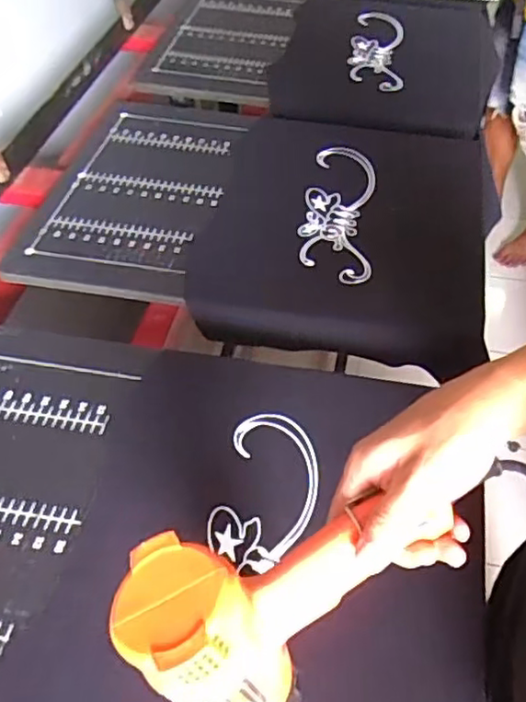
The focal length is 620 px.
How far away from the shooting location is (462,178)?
0.89 m

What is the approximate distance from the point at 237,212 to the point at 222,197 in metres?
0.03

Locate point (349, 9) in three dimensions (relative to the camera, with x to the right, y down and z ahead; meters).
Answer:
(0.185, -0.730, 1.272)

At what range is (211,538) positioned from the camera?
585 mm

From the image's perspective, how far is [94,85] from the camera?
3.618 feet

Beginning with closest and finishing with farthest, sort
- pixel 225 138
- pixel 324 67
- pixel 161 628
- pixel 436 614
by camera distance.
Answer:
pixel 161 628, pixel 436 614, pixel 225 138, pixel 324 67

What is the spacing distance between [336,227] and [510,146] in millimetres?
1413

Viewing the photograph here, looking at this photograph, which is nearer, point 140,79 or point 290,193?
point 290,193

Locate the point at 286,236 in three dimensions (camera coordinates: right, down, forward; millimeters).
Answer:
(33, -156, 833)

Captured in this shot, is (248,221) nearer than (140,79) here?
Yes

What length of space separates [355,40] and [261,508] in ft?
3.12

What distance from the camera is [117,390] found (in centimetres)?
69.1

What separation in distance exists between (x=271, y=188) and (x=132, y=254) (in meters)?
0.22

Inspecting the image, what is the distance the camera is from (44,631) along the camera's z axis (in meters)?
0.55

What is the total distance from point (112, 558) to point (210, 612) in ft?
0.96

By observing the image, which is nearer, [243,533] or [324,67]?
[243,533]

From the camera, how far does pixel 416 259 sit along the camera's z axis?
79.5 cm

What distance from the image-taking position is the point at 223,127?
3.299 ft

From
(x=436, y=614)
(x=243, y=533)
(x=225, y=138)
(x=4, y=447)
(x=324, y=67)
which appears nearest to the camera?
(x=436, y=614)

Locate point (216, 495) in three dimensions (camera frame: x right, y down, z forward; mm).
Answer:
(-41, 134, 606)

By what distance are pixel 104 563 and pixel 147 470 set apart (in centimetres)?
9.1

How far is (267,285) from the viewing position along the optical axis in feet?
2.52

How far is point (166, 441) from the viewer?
2.133 feet
